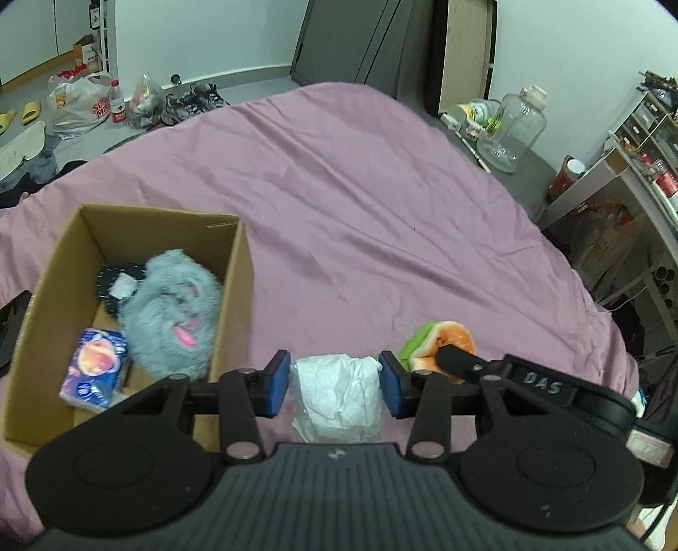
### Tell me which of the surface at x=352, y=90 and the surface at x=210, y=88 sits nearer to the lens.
surface at x=352, y=90

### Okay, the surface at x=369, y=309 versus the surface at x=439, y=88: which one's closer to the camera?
surface at x=369, y=309

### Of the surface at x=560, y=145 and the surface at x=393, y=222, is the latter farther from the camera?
no

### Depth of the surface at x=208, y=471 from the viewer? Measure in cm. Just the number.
5.1

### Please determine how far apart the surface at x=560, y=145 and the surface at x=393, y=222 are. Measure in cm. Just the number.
79.9

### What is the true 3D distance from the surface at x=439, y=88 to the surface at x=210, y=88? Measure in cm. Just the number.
87.2

